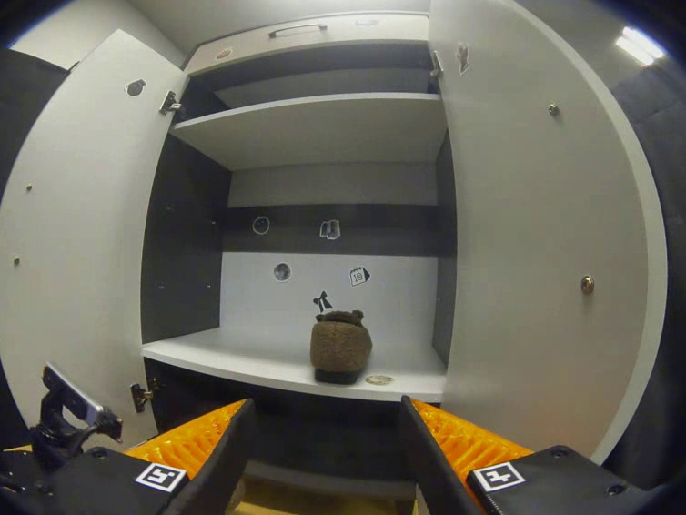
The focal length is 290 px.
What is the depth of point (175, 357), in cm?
40.4
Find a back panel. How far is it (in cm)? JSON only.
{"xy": [327, 279], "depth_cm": 66.1}
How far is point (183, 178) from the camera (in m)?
0.522
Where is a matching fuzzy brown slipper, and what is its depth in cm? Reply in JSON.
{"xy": [340, 348], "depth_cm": 35.7}
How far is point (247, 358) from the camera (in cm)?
42.8
